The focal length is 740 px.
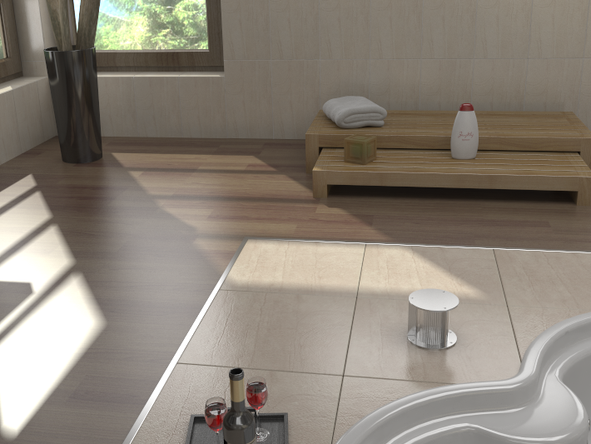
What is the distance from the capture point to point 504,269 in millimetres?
2768

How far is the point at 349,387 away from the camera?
205cm

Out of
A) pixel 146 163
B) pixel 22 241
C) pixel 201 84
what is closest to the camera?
pixel 22 241

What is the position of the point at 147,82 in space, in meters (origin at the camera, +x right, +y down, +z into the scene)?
(-0.95, -0.90, 4.70)

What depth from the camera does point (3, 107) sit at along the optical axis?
428 cm

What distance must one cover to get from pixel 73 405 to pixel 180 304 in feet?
2.05

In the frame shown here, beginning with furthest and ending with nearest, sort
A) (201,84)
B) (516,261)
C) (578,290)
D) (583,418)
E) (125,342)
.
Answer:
1. (201,84)
2. (516,261)
3. (578,290)
4. (125,342)
5. (583,418)

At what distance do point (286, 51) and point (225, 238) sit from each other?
1.80m

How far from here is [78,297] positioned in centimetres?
260

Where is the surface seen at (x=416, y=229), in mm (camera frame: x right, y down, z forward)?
(515, 31, 3165)

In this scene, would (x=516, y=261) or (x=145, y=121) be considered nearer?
(x=516, y=261)

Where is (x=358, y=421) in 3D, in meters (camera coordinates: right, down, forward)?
(0.16, 0.50, 1.88)

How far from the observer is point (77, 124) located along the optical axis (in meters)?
4.17

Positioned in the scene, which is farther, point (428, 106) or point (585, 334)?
point (428, 106)

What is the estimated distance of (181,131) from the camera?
188 inches

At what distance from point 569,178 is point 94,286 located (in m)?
2.13

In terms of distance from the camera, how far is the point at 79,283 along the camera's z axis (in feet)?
8.90

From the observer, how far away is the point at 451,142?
12.0 ft

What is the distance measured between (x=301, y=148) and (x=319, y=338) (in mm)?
2305

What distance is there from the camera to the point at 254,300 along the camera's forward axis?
256 cm

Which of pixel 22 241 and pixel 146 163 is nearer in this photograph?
pixel 22 241

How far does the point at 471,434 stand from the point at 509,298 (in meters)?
0.70

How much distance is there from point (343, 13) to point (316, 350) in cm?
269
